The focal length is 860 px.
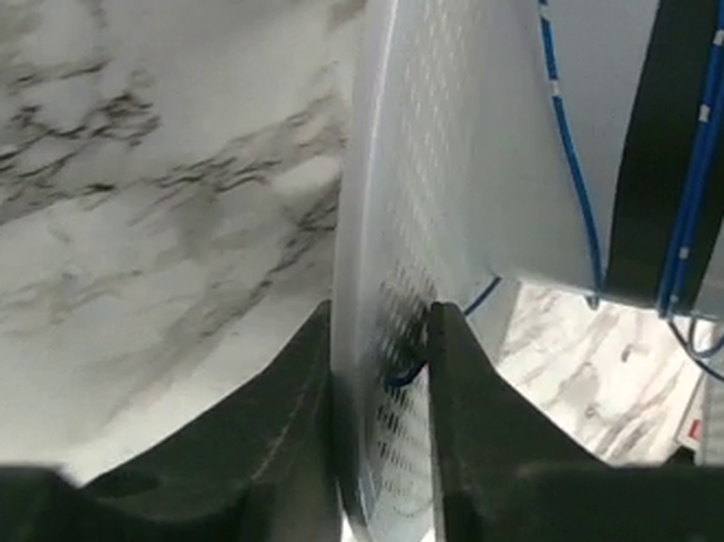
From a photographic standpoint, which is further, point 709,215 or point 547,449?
point 709,215

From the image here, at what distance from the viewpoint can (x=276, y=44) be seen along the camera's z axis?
0.191m

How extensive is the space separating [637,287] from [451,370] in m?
0.078

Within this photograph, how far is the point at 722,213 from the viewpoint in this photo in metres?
0.157

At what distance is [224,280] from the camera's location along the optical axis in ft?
0.684

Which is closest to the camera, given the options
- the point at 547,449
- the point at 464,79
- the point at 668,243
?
the point at 547,449

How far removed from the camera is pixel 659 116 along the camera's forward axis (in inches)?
6.13

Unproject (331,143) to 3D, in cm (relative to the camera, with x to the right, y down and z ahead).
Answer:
(-0.7, -3.2, 21.6)

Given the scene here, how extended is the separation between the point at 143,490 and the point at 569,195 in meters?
0.114

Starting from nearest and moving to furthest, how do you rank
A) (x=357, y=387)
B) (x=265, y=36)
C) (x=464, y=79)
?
1. (x=357, y=387)
2. (x=464, y=79)
3. (x=265, y=36)

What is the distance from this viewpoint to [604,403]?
423mm

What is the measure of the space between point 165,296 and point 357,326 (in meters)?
0.094

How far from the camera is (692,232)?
0.527 feet

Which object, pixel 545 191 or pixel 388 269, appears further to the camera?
pixel 545 191

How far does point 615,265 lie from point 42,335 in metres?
0.116

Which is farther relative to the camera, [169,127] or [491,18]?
[169,127]

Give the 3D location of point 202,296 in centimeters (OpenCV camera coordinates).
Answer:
(-3.7, 0.6, 20.6)

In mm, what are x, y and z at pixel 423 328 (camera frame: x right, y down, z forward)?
(11, 10, 146)

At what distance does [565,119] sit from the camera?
0.160 metres

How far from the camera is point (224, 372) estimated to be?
0.221 m

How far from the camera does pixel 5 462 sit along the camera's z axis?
191mm

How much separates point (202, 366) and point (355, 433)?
10.1cm

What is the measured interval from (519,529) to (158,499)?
0.042 meters
